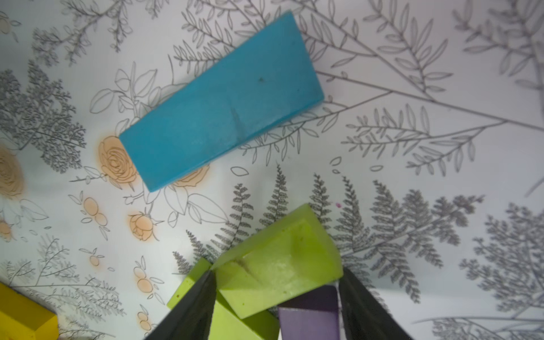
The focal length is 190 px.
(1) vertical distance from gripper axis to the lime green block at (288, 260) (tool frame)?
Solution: Up: 1.9 cm.
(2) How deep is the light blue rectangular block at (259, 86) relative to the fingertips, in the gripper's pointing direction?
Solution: 1.3 cm.
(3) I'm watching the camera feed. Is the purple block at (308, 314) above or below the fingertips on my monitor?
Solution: Below.
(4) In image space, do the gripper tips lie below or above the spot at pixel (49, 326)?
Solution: Above.
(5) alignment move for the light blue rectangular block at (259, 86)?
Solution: Left: 0.6 cm / up: 8.2 cm.
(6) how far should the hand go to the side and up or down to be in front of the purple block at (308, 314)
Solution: Right: 1.6 cm / down: 0.8 cm.
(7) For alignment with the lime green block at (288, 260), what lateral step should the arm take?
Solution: Right: 0.5 cm.
